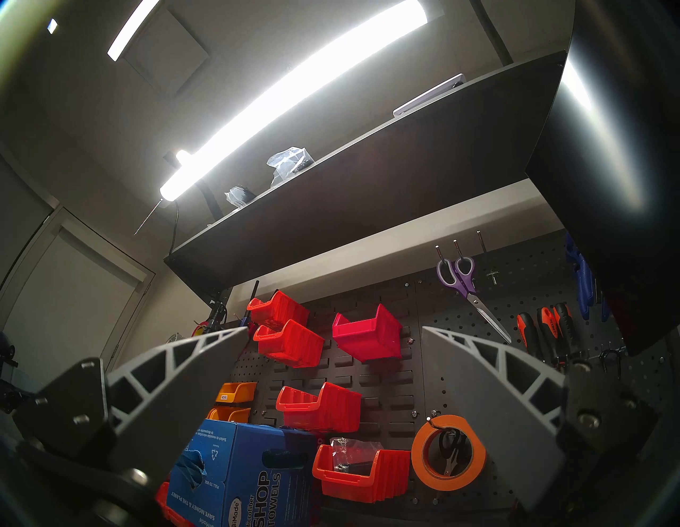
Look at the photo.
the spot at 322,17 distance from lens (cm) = 121.1
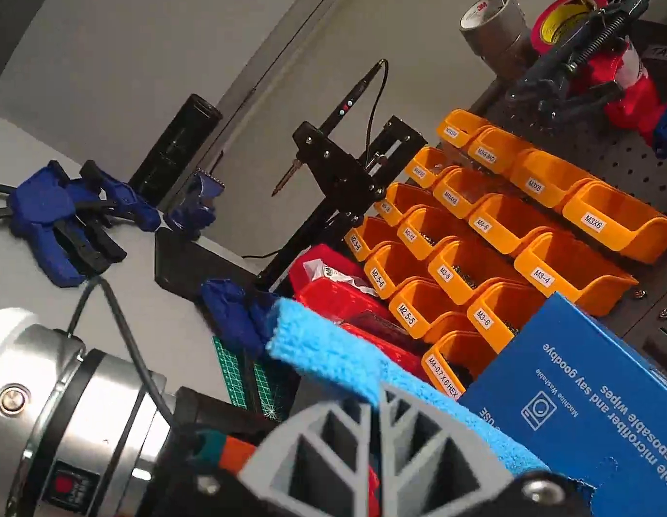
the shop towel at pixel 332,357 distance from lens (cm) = 10.8
